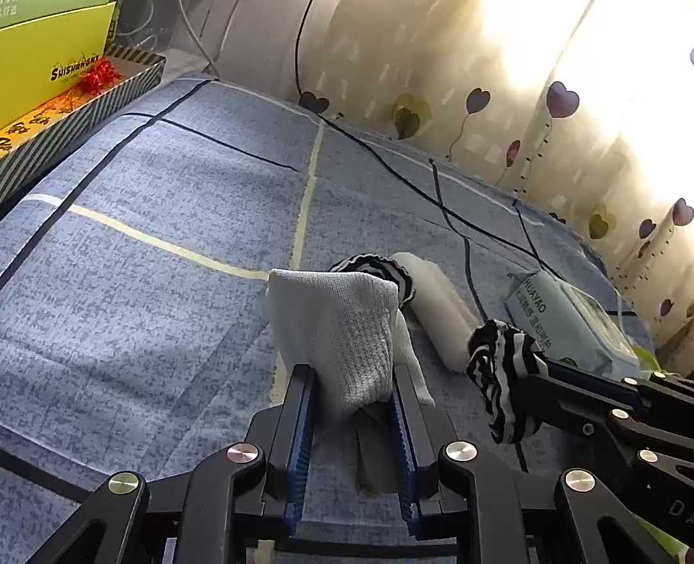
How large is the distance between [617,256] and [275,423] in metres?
0.832

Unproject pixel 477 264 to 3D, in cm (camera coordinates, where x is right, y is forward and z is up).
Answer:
(13.3, 38.7, 1.8)

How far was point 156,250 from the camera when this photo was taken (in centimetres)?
21.9

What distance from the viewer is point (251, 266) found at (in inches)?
9.80

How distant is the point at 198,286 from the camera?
0.218m

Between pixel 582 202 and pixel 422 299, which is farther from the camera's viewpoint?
pixel 582 202

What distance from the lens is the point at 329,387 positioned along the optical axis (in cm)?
10.8

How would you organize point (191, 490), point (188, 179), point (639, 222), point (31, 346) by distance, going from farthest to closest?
1. point (639, 222)
2. point (188, 179)
3. point (31, 346)
4. point (191, 490)

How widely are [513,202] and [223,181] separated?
47.9cm

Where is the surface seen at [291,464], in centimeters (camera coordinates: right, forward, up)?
(-1.2, 7.6, -3.9)

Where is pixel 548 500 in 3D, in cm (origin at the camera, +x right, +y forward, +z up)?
(4.1, 6.4, -4.5)

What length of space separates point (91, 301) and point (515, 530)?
0.665 ft

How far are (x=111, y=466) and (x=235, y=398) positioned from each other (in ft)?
0.231

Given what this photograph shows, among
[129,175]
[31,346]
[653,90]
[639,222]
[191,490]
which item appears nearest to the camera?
[191,490]

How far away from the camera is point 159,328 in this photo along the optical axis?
0.604 feet

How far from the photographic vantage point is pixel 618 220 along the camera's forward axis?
0.655 meters

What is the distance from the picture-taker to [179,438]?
0.501ft

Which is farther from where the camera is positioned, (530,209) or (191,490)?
(530,209)

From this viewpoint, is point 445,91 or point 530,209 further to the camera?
point 530,209

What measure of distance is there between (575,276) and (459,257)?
0.276 meters

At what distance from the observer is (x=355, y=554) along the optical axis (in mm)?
148

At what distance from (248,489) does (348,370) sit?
0.147 ft

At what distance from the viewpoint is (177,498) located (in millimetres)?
67
